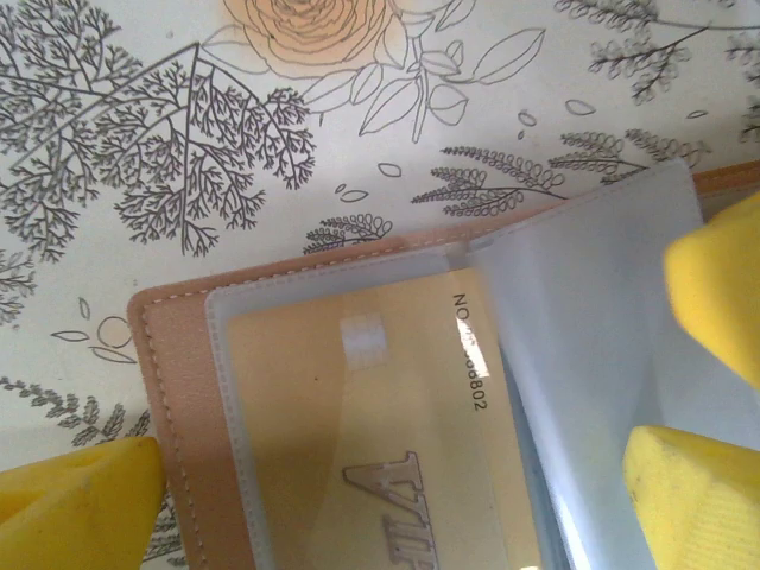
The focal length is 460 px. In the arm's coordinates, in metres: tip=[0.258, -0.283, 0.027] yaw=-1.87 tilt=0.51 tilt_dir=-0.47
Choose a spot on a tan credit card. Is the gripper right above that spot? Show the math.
Tan credit card: at (356, 416)
Spot straight below the gripper: (391, 449)
Offset right in the image ≈ -0.006 m
Offset up in the image ≈ 0.007 m
Image right, in the arm's axes = (cos(yaw), sin(yaw)) = (cos(-1.87), sin(-1.87)) = (-0.295, -0.956)
Image up, in the arm's axes = (-sin(yaw), cos(yaw)) = (0.956, -0.295)
Move = offset right × image right + offset up × image up = -0.006 × (-0.295, -0.956) + 0.007 × (0.956, -0.295) = (0.008, 0.004) m
Target = tip + move = (0.258, -0.283) + (0.008, 0.004) = (0.266, -0.279) m
Distance to move = √(0.008² + 0.004²) = 0.009 m
Lined up (within 0.02 m)? 0.009 < 0.02, so yes
